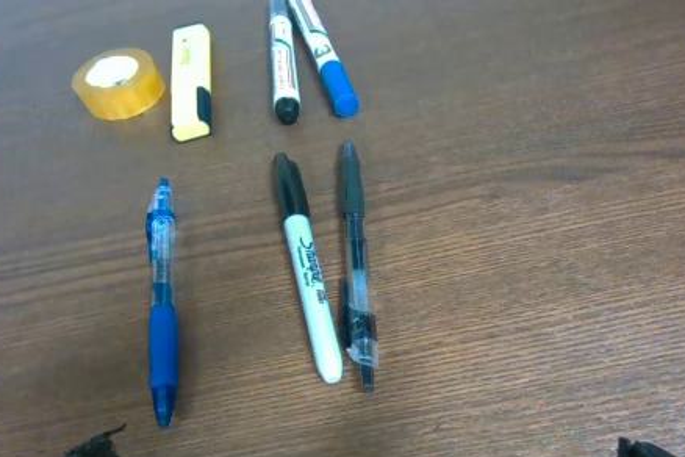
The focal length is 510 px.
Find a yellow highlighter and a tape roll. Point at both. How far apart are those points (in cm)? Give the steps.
Yellow highlighter: at (193, 38), depth ≈ 34.9 cm
Tape roll: at (119, 86), depth ≈ 32.2 cm
Offset across the image ≈ 5.8 cm
Depth offset = 34.9 − 32.2 = 2.7 cm
Distance = √(offset across the image² + depth offset²) = √(5.8² + 2.7²) = 6.4 cm
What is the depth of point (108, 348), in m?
0.236
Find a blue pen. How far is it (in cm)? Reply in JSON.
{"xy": [161, 219], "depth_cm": 26.4}
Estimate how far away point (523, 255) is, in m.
0.230
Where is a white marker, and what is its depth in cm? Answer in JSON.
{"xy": [293, 202], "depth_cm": 25.6}
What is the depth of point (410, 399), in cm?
20.0
